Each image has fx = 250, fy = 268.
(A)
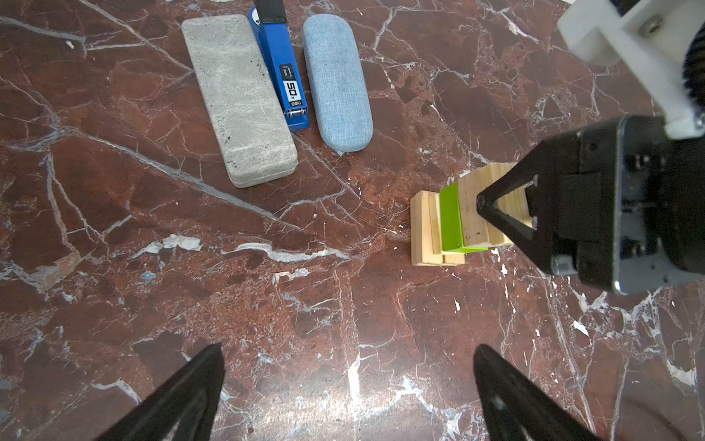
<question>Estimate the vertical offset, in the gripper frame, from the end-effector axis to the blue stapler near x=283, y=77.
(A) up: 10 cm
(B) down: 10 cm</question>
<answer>A</answer>
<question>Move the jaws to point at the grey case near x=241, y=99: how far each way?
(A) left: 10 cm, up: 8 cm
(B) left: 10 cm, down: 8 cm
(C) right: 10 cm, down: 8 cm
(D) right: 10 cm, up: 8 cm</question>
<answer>A</answer>
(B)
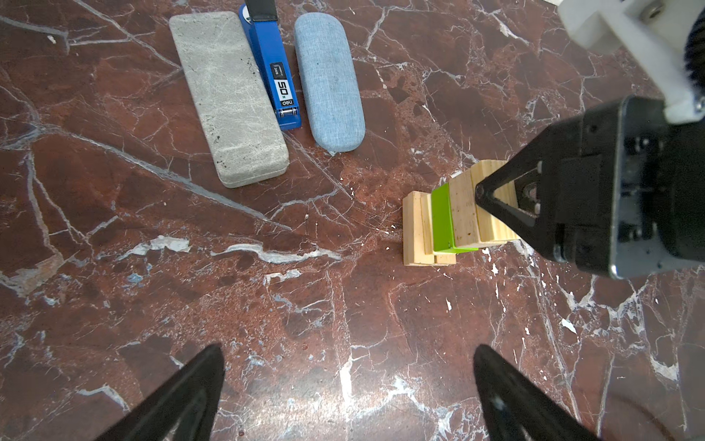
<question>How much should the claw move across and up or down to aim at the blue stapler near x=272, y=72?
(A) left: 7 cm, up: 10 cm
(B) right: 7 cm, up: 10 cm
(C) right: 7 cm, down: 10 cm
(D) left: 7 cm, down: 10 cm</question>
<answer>A</answer>
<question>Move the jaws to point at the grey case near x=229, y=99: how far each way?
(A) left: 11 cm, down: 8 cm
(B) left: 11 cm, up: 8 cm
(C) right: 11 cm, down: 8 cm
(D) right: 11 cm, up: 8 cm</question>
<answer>B</answer>
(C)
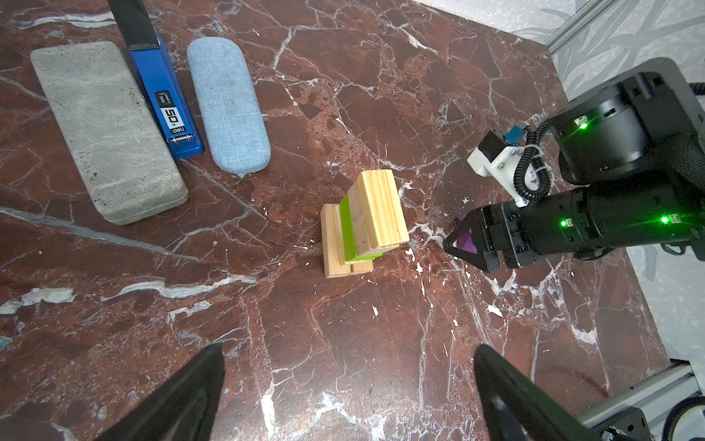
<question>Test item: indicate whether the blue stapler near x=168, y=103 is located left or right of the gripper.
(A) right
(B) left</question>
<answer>B</answer>
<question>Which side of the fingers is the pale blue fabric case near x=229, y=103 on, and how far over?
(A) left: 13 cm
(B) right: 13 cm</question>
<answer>A</answer>
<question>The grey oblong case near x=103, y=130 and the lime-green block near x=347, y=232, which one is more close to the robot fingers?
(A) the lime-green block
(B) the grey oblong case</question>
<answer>A</answer>
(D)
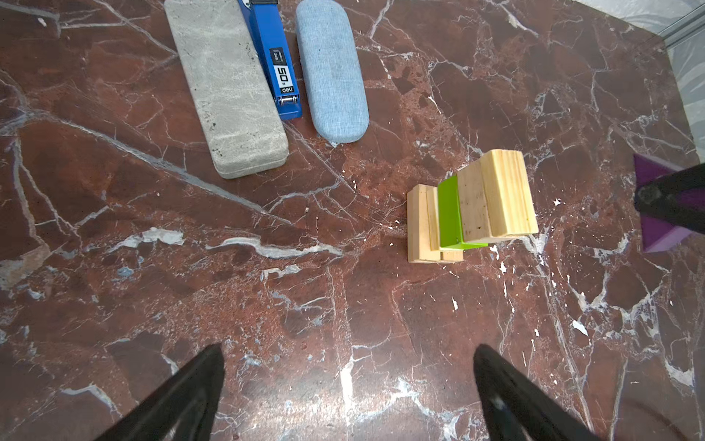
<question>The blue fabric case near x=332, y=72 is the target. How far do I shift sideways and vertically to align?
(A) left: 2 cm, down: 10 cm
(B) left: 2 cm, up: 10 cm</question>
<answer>B</answer>
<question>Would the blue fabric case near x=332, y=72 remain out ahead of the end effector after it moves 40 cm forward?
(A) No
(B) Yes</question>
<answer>A</answer>
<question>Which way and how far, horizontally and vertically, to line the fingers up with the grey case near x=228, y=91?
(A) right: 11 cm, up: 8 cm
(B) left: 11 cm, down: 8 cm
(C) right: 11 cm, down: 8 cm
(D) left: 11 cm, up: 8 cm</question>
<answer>D</answer>
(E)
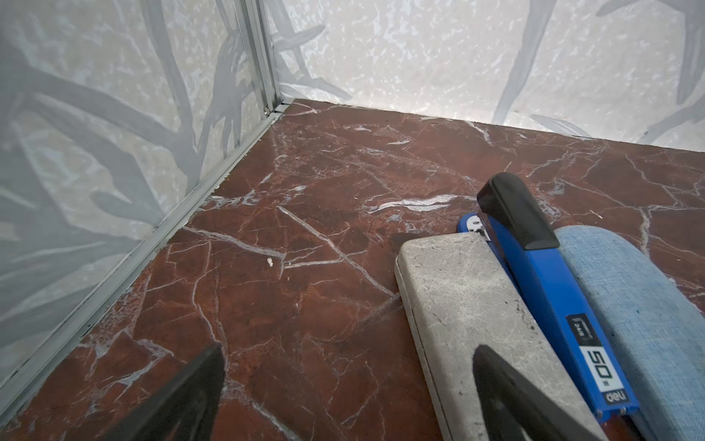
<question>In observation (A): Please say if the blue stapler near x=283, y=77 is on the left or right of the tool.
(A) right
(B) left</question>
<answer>B</answer>
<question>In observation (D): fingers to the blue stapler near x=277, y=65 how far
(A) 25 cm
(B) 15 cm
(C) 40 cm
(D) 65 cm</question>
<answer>A</answer>
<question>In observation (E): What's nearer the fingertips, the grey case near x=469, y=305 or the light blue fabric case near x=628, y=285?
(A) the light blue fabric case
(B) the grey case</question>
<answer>B</answer>
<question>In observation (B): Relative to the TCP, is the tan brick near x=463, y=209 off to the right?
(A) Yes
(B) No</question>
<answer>A</answer>
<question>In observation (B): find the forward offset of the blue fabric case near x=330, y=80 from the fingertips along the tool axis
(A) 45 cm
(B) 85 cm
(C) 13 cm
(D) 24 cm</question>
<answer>D</answer>
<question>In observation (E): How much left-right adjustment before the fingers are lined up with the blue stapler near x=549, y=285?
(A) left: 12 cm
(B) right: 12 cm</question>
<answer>B</answer>
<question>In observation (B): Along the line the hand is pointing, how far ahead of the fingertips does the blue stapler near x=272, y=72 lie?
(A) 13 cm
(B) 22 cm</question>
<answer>B</answer>
